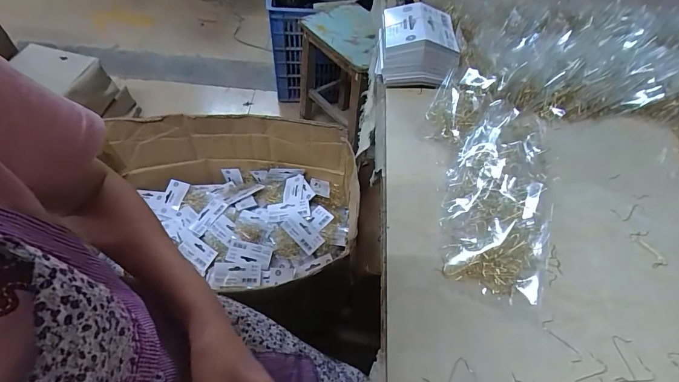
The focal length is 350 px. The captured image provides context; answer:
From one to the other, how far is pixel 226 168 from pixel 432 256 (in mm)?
749

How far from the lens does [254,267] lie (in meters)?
0.77

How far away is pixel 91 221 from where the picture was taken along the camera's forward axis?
33.4cm

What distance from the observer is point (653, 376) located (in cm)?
28.1

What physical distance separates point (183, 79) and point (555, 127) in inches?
62.64

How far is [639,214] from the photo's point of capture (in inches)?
15.13

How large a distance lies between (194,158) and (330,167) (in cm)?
35.6

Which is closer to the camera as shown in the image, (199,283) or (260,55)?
(199,283)

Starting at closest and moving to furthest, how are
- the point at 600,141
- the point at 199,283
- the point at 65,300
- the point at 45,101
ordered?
the point at 65,300, the point at 45,101, the point at 199,283, the point at 600,141

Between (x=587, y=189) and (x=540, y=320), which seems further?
(x=587, y=189)

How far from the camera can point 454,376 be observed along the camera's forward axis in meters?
0.27

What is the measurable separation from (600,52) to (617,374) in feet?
1.32

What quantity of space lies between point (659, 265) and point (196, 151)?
903 mm

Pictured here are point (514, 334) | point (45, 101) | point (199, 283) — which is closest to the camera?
point (45, 101)

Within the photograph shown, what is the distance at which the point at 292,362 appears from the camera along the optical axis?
0.45m

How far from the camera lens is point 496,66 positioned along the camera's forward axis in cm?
45.1

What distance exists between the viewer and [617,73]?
0.45 metres

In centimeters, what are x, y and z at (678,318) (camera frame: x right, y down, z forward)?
(30.2, 11.3, 31.2)

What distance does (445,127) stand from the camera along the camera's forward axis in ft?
1.41

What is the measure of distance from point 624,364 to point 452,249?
159 millimetres

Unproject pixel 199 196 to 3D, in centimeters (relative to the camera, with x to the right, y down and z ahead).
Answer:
(-36.7, 1.3, 91.8)

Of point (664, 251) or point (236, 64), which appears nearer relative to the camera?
point (664, 251)

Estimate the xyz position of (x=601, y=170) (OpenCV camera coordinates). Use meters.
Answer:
(0.308, -0.025, 0.413)
